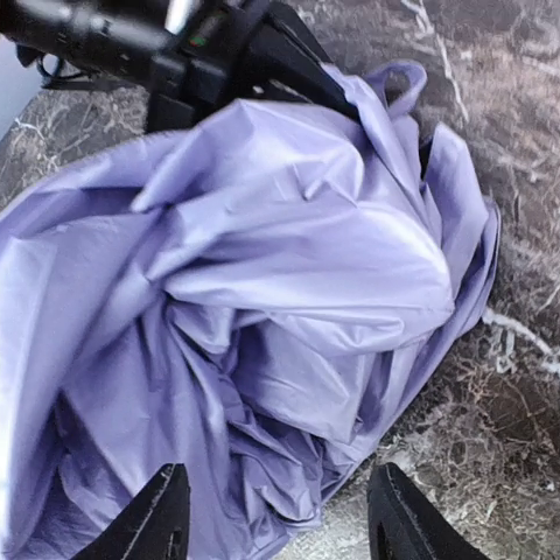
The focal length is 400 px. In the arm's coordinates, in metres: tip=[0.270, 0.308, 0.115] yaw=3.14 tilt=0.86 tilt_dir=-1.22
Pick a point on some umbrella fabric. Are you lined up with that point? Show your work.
Umbrella fabric: at (226, 296)
Going straight down, the gripper lands at: (346, 456)
Gap right in the picture ≈ -0.024 m
Gap up in the picture ≈ 0.058 m
Picture right, in the arm's axes = (cos(yaw), sin(yaw)) = (cos(3.14), sin(3.14)) = (-1.000, 0.002)
Picture up, in the arm's axes = (-sin(yaw), cos(yaw)) = (-0.002, -1.000)
Move = gap right × picture right + gap up × picture up = -0.024 × (-1.000, 0.002) + 0.058 × (-0.002, -1.000) = (0.024, -0.058) m
Target = tip + move = (0.270, 0.308) + (0.024, -0.058) = (0.294, 0.250) m
Distance to move = √(0.024² + (-0.058)²) = 0.063 m
Lined up (within 0.02 m)? 0.063 ≥ 0.02, so no
